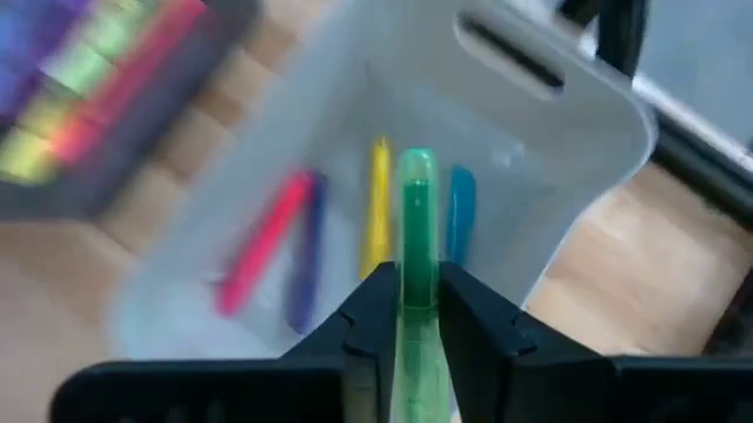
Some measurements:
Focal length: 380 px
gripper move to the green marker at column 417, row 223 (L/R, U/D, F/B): 0.2 cm left, 2.0 cm up, 0.9 cm back.
